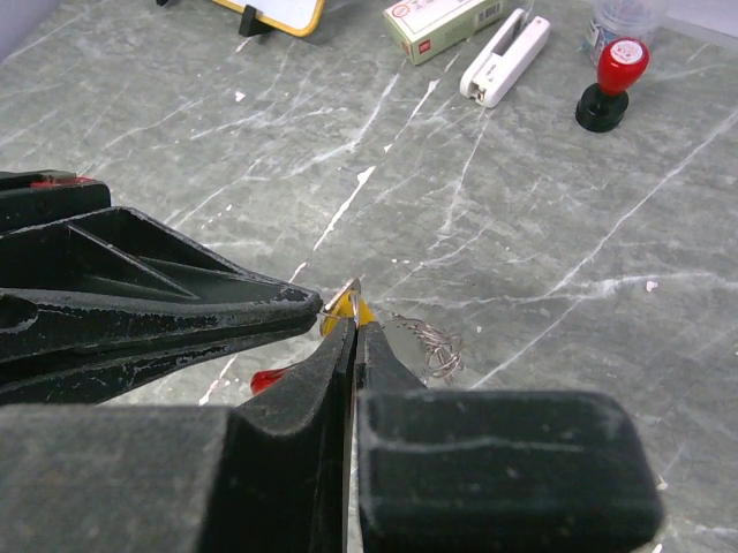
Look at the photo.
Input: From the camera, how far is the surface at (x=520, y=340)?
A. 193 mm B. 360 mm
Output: B. 360 mm
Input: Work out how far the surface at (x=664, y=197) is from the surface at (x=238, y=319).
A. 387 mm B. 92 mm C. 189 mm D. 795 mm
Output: A. 387 mm
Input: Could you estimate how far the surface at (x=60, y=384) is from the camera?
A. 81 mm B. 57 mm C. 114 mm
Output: C. 114 mm
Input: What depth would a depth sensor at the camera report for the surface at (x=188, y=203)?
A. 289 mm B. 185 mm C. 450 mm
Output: C. 450 mm
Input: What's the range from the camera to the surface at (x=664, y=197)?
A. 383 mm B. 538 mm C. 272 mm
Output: A. 383 mm
